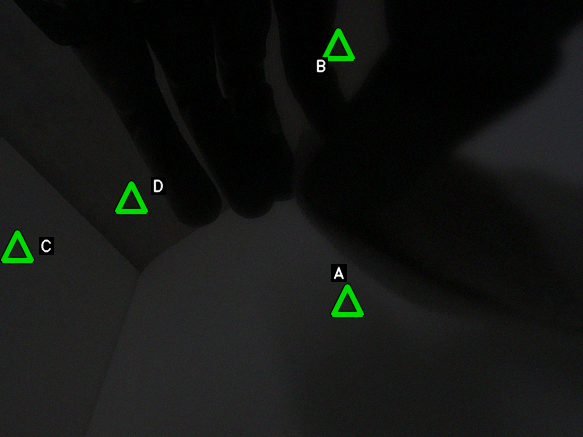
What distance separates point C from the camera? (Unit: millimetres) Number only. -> 439
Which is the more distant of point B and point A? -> point B
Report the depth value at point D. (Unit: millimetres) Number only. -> 615
